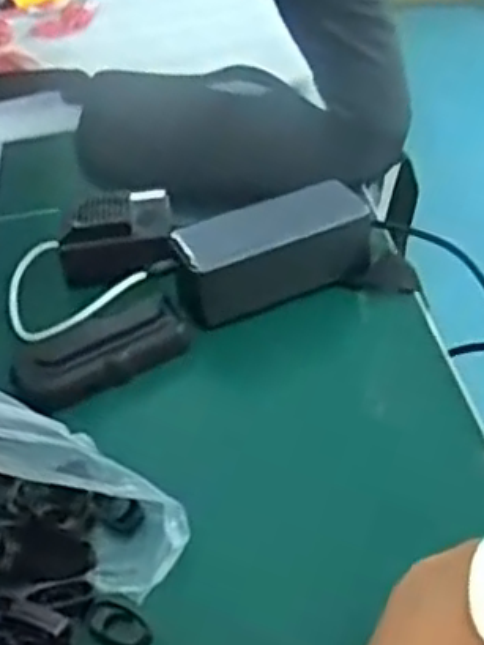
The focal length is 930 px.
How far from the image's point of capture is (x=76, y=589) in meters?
0.454

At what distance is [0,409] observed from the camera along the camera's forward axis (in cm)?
49.2

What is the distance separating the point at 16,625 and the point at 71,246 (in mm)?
290

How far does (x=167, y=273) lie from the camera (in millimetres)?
612

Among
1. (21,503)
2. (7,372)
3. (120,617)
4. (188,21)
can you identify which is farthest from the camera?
(188,21)

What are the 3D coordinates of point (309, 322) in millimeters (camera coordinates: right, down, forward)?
(45, 0, 611)

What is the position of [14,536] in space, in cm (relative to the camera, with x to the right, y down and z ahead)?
(-11.0, 10.4, 47.0)

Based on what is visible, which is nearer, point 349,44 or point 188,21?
point 188,21

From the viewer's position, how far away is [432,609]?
33.8cm

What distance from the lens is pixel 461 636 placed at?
329 mm

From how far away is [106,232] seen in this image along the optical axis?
650mm

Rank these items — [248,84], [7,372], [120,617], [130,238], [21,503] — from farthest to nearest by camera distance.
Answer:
[248,84]
[130,238]
[7,372]
[21,503]
[120,617]

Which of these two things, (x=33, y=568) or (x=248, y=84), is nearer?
(x=33, y=568)

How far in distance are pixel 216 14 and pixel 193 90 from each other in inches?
15.25

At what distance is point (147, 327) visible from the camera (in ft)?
1.931

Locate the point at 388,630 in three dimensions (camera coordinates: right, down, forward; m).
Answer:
(0.052, 0.108, 0.332)

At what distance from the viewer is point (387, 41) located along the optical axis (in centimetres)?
165.4

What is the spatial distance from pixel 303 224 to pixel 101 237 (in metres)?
0.142

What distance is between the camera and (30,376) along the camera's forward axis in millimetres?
568

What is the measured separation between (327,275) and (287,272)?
0.028 metres

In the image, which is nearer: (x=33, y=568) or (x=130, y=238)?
(x=33, y=568)

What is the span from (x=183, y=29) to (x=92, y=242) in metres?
0.579

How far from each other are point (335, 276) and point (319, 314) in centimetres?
3.0
